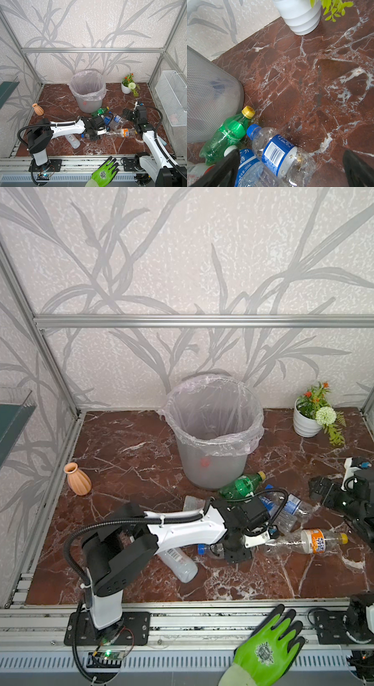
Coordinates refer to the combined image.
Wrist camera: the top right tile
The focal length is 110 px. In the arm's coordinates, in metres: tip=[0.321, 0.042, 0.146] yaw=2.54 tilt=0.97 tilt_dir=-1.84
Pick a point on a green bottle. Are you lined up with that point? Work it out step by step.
Green bottle: at (227, 134)
Going straight down, the gripper lands at: (318, 149)
Gap right in the image ≈ -0.197 m
Gap up in the image ≈ 0.030 m
Image right, in the arm's axes = (cos(yaw), sin(yaw)) = (cos(2.54), sin(2.54)) = (-0.824, 0.566)
Image up, in the arm's axes = (-sin(yaw), cos(yaw)) = (-0.566, -0.824)
Move = gap right × image right + gap up × image up = -0.197 × (-0.824, 0.566) + 0.030 × (-0.566, -0.824) = (0.145, -0.136) m
New position = tip + move = (0.321, 0.042) + (0.145, -0.136) = (0.466, -0.094) m
Length of the move = √(0.145² + (-0.136)²) = 0.199 m
Lined up (within 0.02 m)? 0.199 ≥ 0.02, so no
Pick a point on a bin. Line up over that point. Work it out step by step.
Bin: at (192, 97)
Going straight down, the gripper lands at: (318, 149)
Gap right in the image ≈ -0.231 m
Gap up in the image ≈ 0.098 m
Image right, in the arm's axes = (cos(yaw), sin(yaw)) = (cos(2.54), sin(2.54)) = (-0.824, 0.566)
Image up, in the arm's axes = (-sin(yaw), cos(yaw)) = (-0.566, -0.824)
Move = gap right × image right + gap up × image up = -0.231 × (-0.824, 0.566) + 0.098 × (-0.566, -0.824) = (0.135, -0.211) m
New position = tip + move = (0.321, 0.042) + (0.135, -0.211) = (0.456, -0.169) m
Length of the move = √(0.135² + (-0.211)²) = 0.250 m
Lined up already (within 0.02 m)? 0.250 ≥ 0.02, so no
